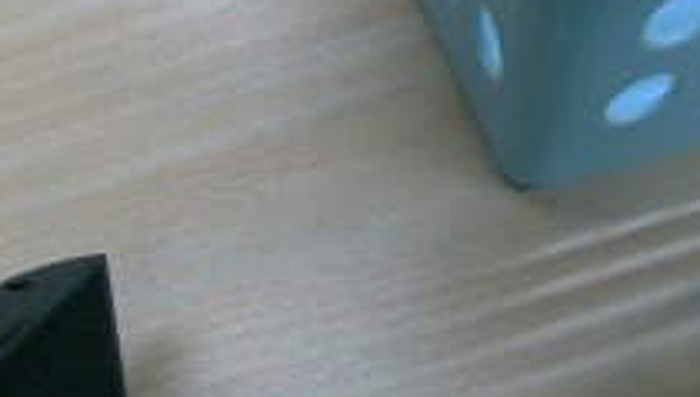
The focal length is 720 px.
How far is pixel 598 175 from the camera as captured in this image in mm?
144

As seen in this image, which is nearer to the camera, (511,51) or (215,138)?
(511,51)

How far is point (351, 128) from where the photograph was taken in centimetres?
15.6

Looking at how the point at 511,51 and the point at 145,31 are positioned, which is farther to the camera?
the point at 145,31

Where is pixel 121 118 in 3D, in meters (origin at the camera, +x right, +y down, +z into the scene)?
(-0.049, -0.017, 0.162)

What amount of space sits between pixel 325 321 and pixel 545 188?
5.2 cm

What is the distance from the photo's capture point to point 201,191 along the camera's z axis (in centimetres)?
15.1

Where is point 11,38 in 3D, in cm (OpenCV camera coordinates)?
(-7.8, -3.7, 17.6)

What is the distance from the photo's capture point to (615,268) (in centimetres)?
13.6

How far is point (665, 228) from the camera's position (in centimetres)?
13.9

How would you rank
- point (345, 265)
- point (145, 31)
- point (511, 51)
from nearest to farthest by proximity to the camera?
point (511, 51)
point (345, 265)
point (145, 31)

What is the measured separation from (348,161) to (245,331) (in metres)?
0.041

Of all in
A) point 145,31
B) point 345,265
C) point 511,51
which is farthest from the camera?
point 145,31

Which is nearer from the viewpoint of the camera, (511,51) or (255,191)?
(511,51)

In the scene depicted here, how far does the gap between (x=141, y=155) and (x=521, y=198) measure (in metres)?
0.080

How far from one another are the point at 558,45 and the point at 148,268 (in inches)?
3.45

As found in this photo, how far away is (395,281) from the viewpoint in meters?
0.138

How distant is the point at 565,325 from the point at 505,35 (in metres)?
0.054

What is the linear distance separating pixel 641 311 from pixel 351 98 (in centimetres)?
7.5

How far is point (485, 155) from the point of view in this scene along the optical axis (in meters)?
0.150

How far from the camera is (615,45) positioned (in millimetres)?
107

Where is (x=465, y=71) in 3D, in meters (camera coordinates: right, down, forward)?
(0.024, -0.026, 0.148)

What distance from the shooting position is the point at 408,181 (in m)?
0.149
